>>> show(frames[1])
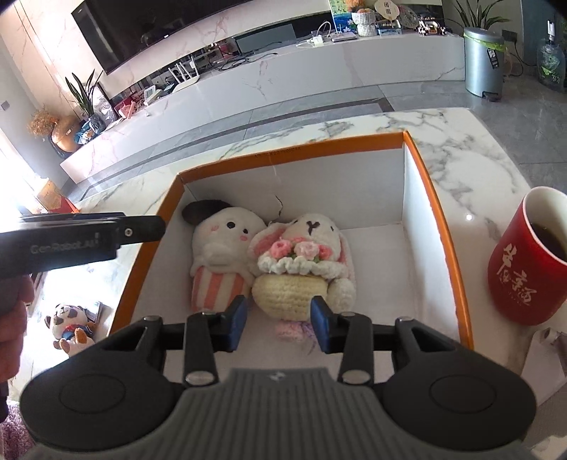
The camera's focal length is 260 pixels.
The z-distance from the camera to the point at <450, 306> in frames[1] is 112 mm.
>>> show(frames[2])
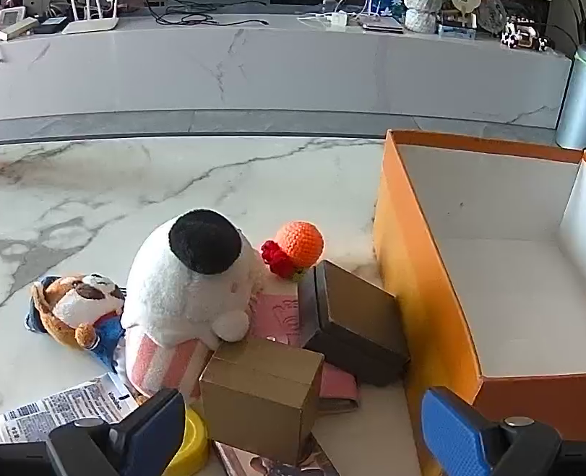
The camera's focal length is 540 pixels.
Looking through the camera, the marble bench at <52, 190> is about 568 mm away.
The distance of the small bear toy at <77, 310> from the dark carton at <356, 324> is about 186 mm.
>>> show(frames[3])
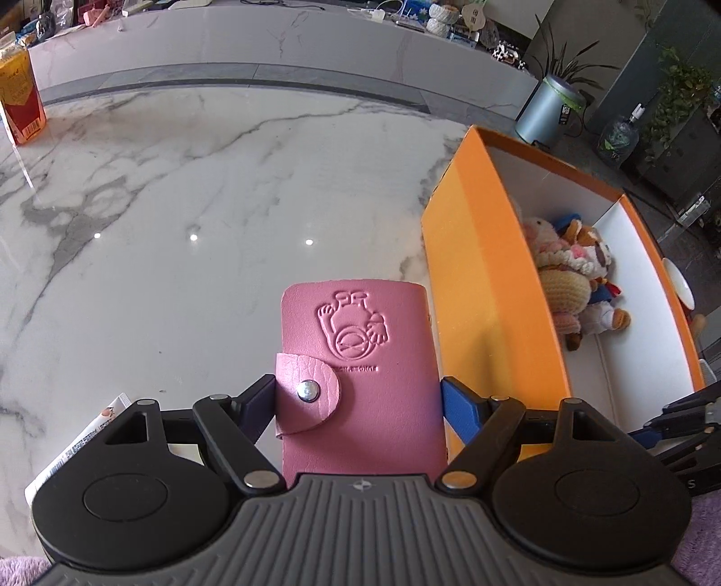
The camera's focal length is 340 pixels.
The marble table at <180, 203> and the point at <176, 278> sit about 78 mm from each other.
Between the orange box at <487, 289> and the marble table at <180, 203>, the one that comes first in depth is the orange box.
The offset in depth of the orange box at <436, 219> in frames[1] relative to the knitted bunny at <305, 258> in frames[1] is -52 mm.
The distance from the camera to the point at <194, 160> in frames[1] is 500 mm.
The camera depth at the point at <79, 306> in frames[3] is 183 mm.
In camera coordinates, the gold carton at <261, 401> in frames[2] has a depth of 259 mm.
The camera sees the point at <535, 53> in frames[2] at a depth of 1707 mm.
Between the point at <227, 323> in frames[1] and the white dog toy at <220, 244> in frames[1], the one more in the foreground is the point at <227, 323> in frames[1].
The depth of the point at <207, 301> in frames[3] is 216 mm.
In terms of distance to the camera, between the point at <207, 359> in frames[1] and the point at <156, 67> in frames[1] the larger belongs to the point at <156, 67> in frames[1].
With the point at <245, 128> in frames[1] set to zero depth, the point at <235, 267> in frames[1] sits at -1179 mm.
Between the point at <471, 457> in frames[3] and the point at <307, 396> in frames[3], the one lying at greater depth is the point at <307, 396> in frames[3].
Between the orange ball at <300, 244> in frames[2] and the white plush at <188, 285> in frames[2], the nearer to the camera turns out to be the white plush.
